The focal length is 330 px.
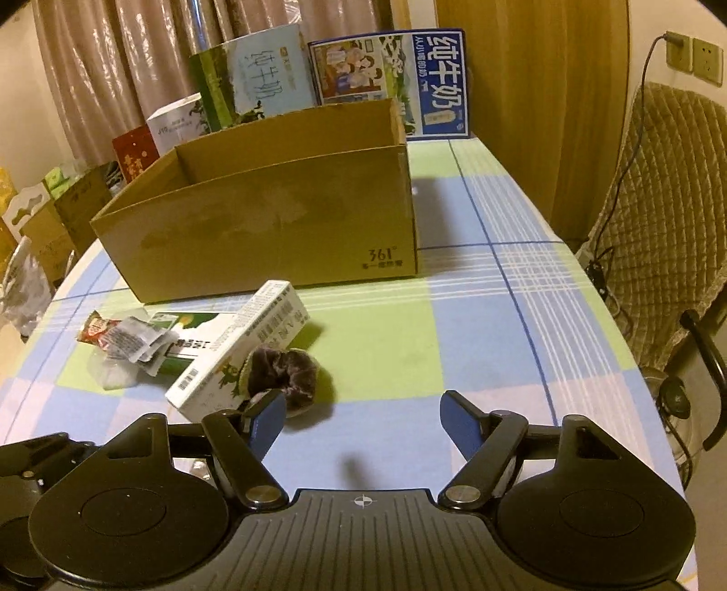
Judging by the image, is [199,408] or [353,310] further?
[353,310]

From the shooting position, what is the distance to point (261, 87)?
482mm

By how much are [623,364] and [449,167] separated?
1.274 ft

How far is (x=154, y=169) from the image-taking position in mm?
369

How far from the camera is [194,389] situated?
0.650 ft

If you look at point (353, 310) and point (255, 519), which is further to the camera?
point (353, 310)

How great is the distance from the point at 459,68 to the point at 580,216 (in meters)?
0.572

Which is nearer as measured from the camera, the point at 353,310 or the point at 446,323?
the point at 446,323

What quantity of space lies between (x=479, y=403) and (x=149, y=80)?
1.798 meters

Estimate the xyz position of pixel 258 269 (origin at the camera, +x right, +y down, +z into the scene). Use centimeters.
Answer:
(-9.9, -4.4, 31.5)

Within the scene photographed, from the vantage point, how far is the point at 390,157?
23.2 cm

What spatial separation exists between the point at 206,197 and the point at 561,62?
0.777 m

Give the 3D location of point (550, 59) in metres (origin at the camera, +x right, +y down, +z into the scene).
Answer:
(0.414, -0.560, 0.499)

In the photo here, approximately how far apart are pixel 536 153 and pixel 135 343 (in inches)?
33.57

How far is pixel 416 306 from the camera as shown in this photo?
0.961 ft

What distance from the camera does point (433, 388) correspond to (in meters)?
0.233

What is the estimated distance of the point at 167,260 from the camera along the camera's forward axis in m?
0.308

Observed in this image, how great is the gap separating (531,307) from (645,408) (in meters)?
0.134

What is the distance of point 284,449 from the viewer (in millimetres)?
213

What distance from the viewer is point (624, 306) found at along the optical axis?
64.0cm

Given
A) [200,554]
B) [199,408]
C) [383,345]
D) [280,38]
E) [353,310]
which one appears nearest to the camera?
[200,554]

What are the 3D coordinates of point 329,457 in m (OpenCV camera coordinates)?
(-0.021, 0.091, 0.206)

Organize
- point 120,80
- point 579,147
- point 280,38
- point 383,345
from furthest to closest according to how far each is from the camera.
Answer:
1. point 120,80
2. point 579,147
3. point 280,38
4. point 383,345
